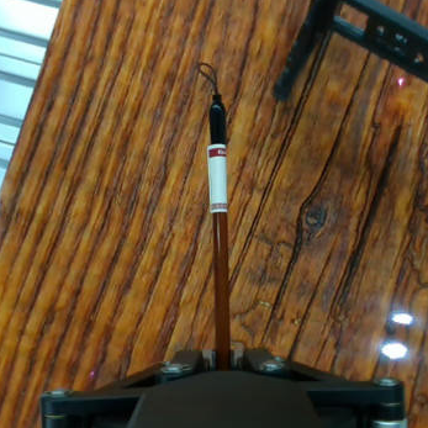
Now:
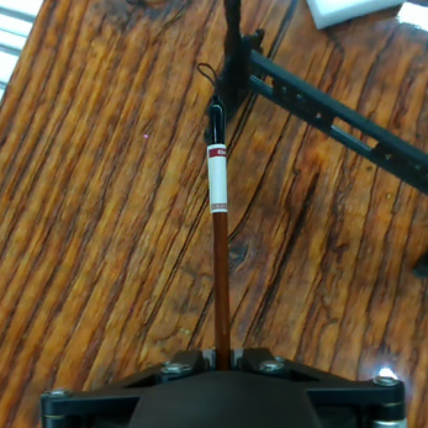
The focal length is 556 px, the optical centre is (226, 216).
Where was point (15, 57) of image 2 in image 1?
[54, 9]
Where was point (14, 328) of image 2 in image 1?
[80, 309]
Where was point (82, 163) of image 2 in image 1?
[139, 126]
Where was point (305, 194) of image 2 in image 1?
[387, 149]
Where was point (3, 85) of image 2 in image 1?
[43, 42]
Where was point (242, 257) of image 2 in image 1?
[321, 221]
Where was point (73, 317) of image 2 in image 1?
[144, 294]
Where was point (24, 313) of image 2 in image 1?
[90, 293]
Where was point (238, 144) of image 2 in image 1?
[311, 97]
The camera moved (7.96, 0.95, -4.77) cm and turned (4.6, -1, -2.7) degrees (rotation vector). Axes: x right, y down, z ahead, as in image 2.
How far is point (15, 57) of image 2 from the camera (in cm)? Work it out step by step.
Match in image 1: (54, 9)
Lens distortion: small
Corrected for the turn = (54, 9) rotated by (-4.6, 1, 2.7) degrees = (78, 52)
Parallax in x = 78 - 15 = 63 px
Pixels from centre = 78 - 226 = -148 px
Depth = (focal length * move right - pixels from centre * move ahead) / parallax = (556 * 7.96 - (-148) * (-4.77)) / 63 = (4425.76 - 705.96) / 63 = 3719.8 / 63 = 59.0 cm
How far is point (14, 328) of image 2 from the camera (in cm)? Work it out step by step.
Match in image 1: (80, 309)
Lens distortion: small
Corrected for the turn = (80, 309) rotated by (-4.6, 1, 2.7) degrees = (83, 348)
Parallax in x = 83 - 14 = 69 px
Pixels from centre = 83 - 226 = -143 px
Depth = (focal length * move right - pixels from centre * move ahead) / parallax = (556 * 7.96 - (-143) * (-4.77)) / 69 = (4425.76 - 682.11) / 69 = 3743.65 / 69 = 54.3 cm
